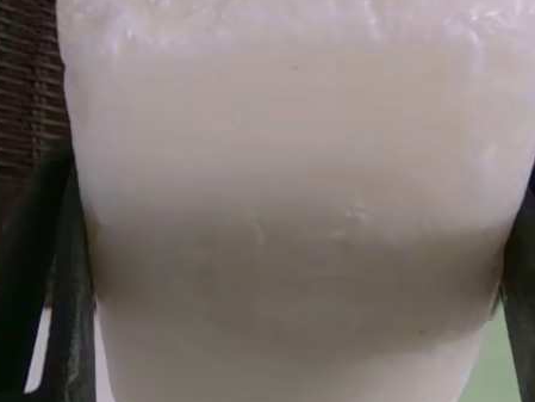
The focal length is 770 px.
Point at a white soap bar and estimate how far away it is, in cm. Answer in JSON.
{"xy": [312, 56], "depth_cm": 9.5}
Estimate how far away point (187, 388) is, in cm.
12.5
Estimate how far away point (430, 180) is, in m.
0.10
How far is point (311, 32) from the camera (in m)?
0.09
